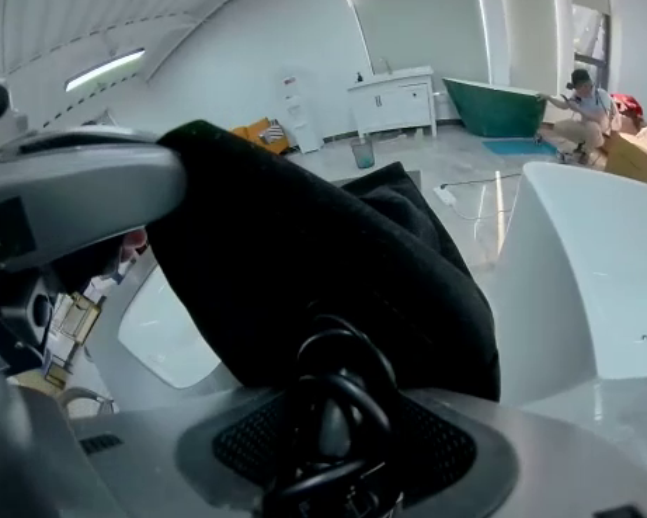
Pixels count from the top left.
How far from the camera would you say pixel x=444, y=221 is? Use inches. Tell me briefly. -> Pixel x=444, y=221 has a depth from the camera of 50.4 in.
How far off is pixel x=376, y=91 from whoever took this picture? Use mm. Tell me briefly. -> The camera is separated from pixel x=376, y=91 by 2195 mm.
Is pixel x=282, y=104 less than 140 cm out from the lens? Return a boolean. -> False
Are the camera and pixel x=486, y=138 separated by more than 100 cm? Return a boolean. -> True
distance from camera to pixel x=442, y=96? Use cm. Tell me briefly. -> In camera coordinates, pixel x=442, y=96 has a depth of 227.4 cm.
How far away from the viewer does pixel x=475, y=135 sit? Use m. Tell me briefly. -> Relative to the camera, pixel x=475, y=135 sits at a depth of 2.085 m.
